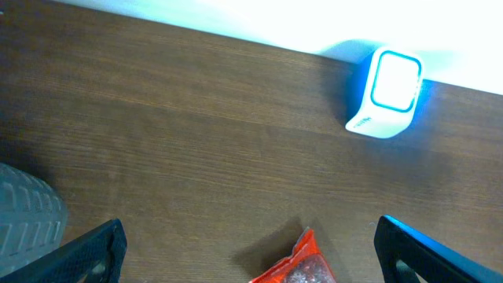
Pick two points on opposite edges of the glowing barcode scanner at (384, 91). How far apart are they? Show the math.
Real size ~ 13.7 cm
Endpoints: (374, 136), (394, 50)
Size in the image = sqrt((394 - 374)**2 + (136 - 50)**2) = 88 px
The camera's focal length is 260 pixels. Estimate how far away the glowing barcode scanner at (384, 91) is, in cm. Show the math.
Depth = focal length * real size / size in the image = 260 * 13.7 / 88 = 40.5 cm
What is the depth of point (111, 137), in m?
0.36
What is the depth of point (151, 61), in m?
0.40
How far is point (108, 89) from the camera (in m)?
0.38
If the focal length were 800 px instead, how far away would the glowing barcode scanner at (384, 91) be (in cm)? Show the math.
Depth = focal length * real size / size in the image = 800 * 13.7 / 88 = 124.5 cm
